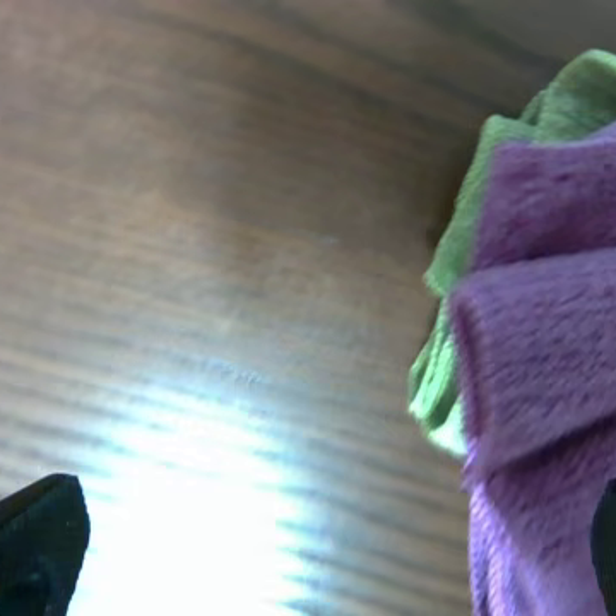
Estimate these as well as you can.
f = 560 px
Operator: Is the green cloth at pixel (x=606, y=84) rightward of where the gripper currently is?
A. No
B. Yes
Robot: B
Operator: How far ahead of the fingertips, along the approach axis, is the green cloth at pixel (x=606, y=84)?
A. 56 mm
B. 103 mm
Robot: B
